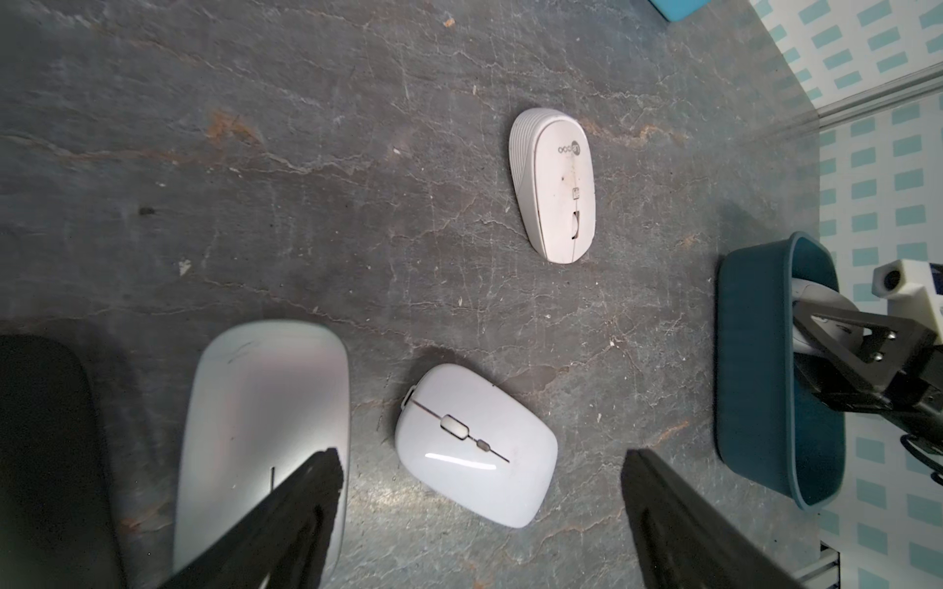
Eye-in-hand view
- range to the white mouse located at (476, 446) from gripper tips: 0.078 meters
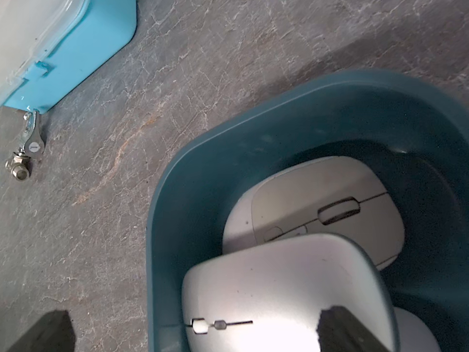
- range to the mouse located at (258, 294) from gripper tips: 0.057 meters
